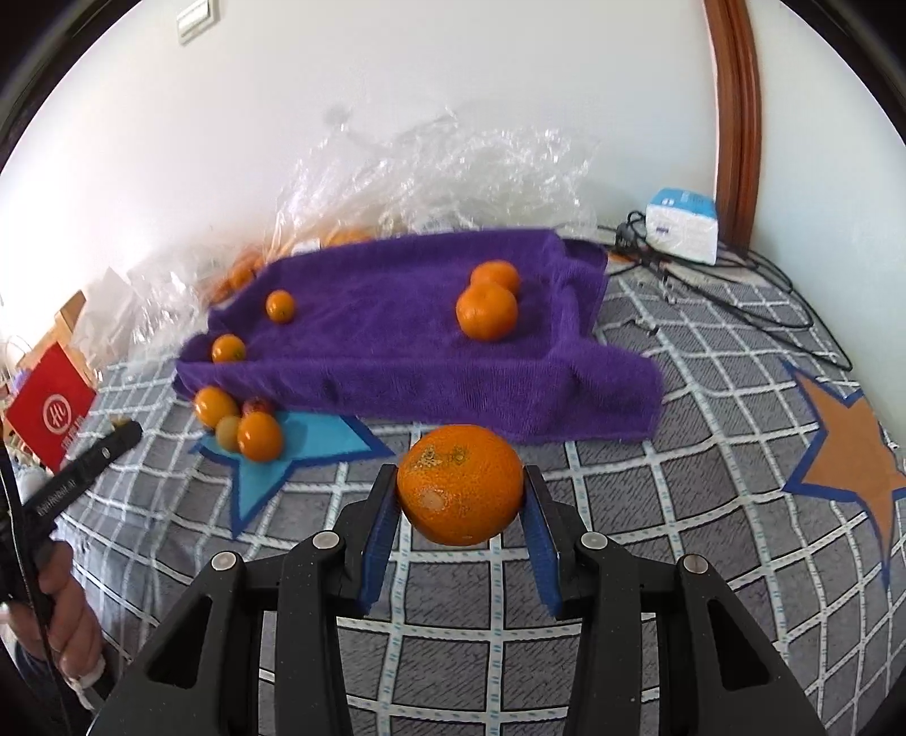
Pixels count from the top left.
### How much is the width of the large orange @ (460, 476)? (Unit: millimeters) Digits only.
38

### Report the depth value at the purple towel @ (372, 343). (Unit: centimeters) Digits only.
26.4

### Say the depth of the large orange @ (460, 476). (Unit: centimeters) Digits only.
9.8

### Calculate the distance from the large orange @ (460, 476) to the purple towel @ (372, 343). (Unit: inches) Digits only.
7.4

